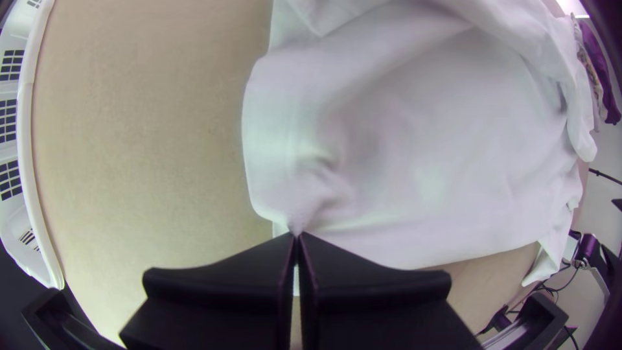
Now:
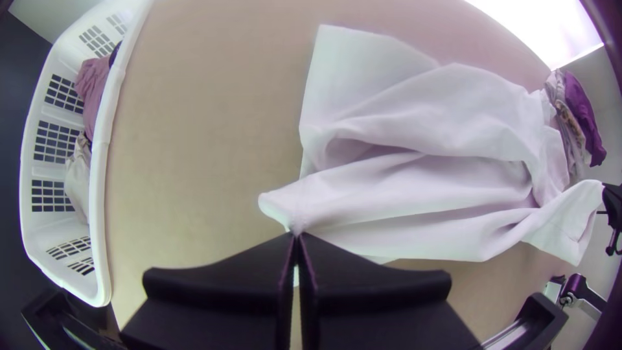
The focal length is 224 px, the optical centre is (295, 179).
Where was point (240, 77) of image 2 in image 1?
out of view
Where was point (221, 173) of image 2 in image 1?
[142, 62]
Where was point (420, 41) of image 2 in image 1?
out of view
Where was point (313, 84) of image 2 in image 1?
out of view
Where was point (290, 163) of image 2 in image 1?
[250, 22]
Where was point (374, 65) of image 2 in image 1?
out of view
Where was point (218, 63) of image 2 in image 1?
out of view
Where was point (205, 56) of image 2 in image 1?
out of view
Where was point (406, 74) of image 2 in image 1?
out of view
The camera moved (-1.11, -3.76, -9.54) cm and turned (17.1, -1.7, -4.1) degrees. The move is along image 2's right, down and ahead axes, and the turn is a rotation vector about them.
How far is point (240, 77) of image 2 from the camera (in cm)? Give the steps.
Same point in image 1: out of view, so can't triangulate
Depth by eye ≈ 21.8 cm
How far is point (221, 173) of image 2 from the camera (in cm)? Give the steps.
Same point in image 1: (142, 62)
Lens distortion: too large to triangulate
Depth by eye ≈ 21.1 cm
